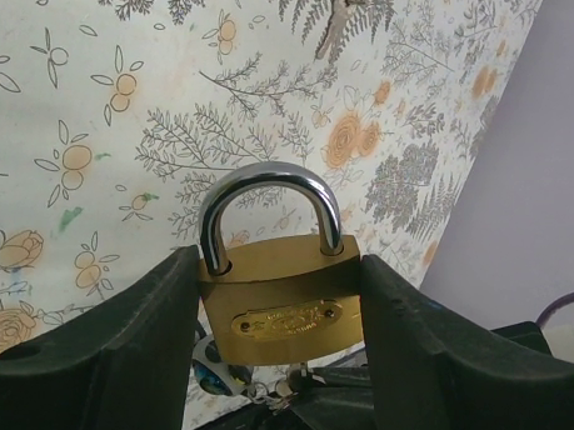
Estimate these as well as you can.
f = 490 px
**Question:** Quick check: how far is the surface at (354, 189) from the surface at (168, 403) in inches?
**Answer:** 12.7 in or so.

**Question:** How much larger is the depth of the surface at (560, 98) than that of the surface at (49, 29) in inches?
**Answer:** Just about 18.5 in.

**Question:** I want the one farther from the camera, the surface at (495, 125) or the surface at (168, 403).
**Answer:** The surface at (495, 125) is further away.

